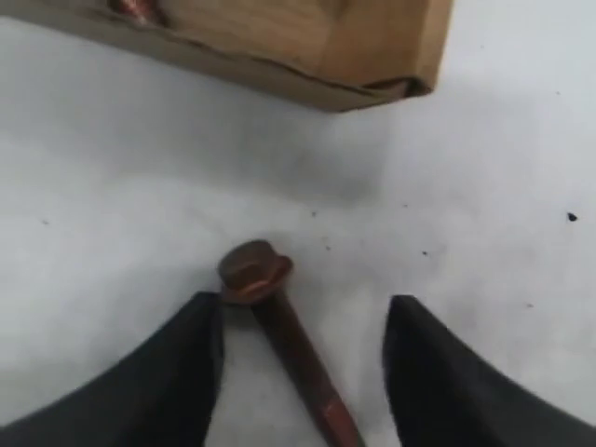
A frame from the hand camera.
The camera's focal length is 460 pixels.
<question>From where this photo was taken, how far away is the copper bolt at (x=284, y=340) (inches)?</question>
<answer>4.9 in</answer>
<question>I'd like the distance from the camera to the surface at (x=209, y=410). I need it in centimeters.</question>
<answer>10.7 cm</answer>
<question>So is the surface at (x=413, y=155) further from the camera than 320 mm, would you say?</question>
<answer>no</answer>
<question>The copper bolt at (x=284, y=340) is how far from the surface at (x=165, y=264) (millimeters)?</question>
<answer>38 mm</answer>
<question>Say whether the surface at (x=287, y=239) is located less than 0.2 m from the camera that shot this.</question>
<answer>yes</answer>
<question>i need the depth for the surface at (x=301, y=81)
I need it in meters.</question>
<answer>0.097 m</answer>
